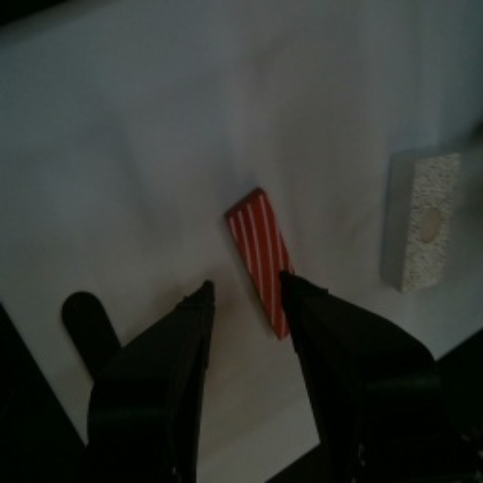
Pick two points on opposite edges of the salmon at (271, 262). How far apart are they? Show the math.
Real span ≈ 2.6 cm
Opposite edges: (248, 271), (287, 256)
Apparent span = √((287 - 248)² + (271 - 256)²) = 42 px
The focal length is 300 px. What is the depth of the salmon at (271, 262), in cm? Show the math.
Distance from the camera = focal length × real span / apparent span = 300 × 2.6 / 42 = 18.6 cm
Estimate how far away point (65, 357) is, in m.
0.174
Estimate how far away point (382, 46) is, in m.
0.174
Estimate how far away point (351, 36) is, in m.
0.169
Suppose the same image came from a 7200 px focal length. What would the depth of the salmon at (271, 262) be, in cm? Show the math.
Distance from the camera = focal length × real span / apparent span = 7200 × 2.6 / 42 = 445.7 cm
